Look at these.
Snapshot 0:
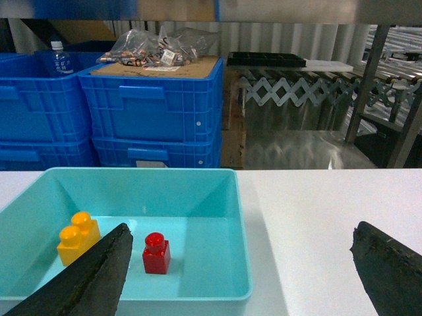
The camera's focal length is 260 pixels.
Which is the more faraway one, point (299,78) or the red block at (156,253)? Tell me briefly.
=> I'd go with point (299,78).
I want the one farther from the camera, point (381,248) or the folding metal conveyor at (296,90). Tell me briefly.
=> the folding metal conveyor at (296,90)
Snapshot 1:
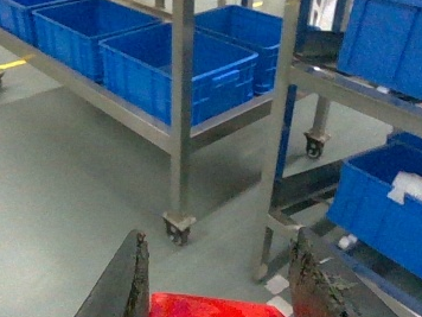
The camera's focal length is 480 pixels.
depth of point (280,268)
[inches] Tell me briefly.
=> Somewhere near 58.0 inches.
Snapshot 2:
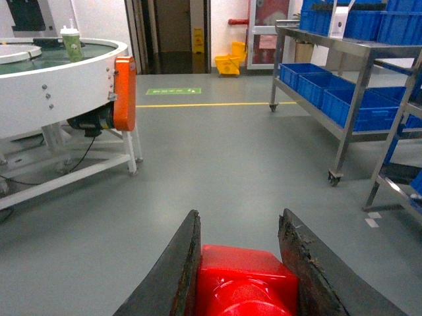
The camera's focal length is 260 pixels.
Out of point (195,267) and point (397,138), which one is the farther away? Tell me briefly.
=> It's point (397,138).
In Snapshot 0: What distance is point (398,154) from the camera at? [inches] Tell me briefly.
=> 40.3 inches.
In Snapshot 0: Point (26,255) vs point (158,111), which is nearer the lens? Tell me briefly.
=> Pretty sure it's point (26,255).
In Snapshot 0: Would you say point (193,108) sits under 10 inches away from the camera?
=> no
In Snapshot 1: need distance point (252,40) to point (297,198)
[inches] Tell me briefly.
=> Somewhere around 31.2 inches.
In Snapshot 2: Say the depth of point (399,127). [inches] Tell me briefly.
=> I'd estimate 52.3 inches.
